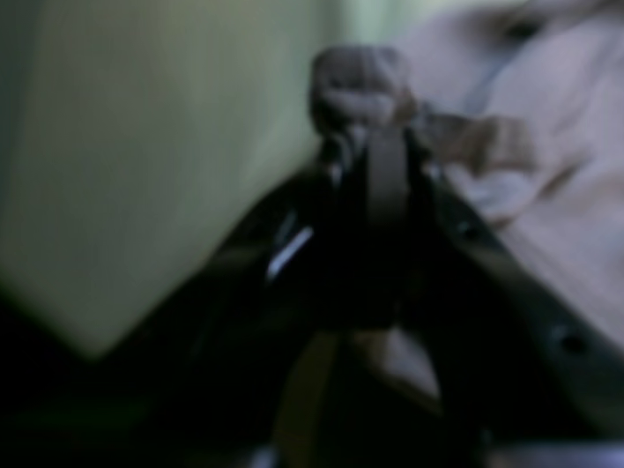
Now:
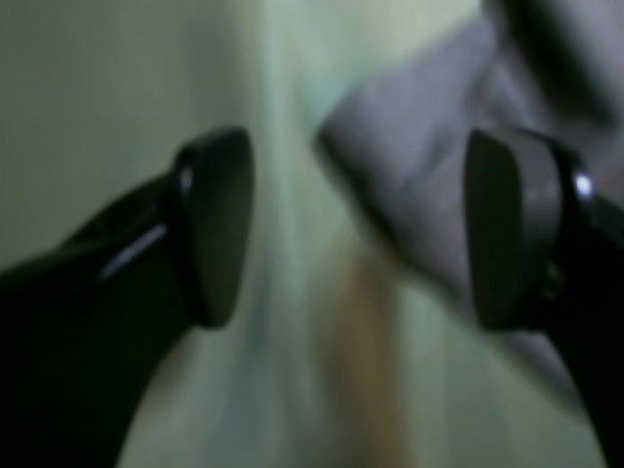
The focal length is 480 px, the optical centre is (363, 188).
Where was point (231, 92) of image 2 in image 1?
out of view
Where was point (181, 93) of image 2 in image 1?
out of view
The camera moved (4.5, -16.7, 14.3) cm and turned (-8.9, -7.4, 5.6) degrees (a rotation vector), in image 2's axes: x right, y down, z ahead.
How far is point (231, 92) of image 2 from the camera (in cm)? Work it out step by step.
In image 1: out of view, so can't triangulate
Estimated depth ≈ 15.6 cm
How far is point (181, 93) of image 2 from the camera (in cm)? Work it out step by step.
In image 1: out of view, so can't triangulate
Estimated depth ≈ 15.4 cm
